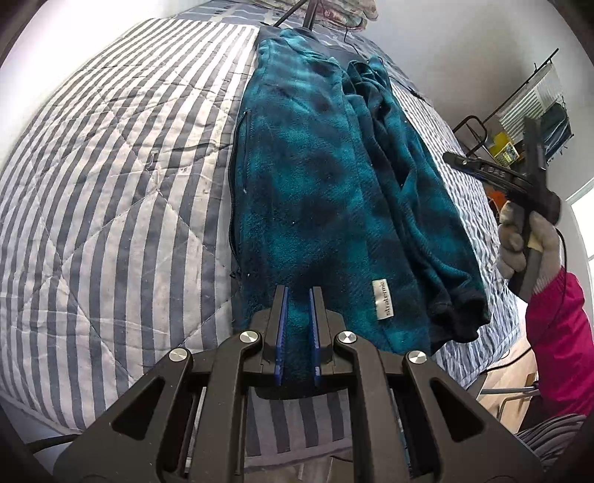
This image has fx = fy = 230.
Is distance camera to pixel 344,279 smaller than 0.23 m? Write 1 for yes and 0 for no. 1
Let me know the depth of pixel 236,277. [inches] Around 6.4 in
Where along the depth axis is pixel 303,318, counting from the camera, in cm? Around 13.1 cm
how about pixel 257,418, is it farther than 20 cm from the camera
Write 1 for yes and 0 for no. 0
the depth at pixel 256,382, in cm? Around 6.5 cm
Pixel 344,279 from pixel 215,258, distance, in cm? Around 9.4 cm
